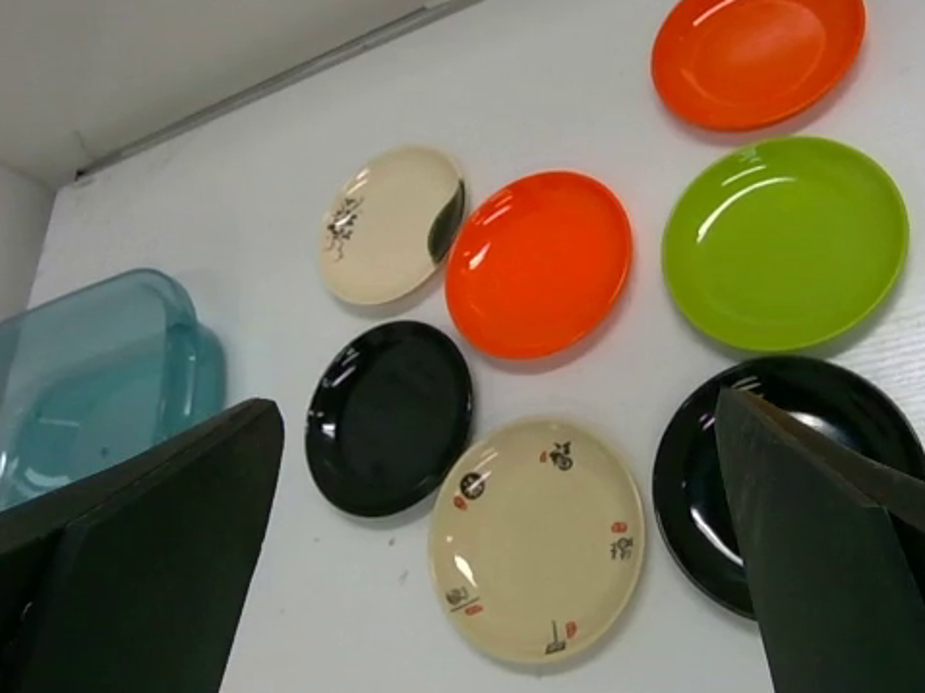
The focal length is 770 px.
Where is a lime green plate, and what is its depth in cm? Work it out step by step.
Pixel: (784, 241)
Edge pixels: (669, 283), (902, 205)
Span in the image = sqrt((902 - 669)^2 + (283 - 205)^2) = 246 px
Physical span: about 14.8 cm
Depth = focal length * physical span / span in the image = 770 * 14.8 / 246 = 46.3 cm
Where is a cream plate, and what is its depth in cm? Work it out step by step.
Pixel: (540, 519)
Edge pixels: (537, 419), (537, 662)
Span in the image = 662 - 419 = 243 px
Physical span: about 15.2 cm
Depth = focal length * physical span / span in the image = 770 * 15.2 / 243 = 48.2 cm
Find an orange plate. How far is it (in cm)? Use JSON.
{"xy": [763, 37], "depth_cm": 55.6}
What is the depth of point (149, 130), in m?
0.919
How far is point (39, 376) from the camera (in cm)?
79.0
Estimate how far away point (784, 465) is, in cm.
11.0
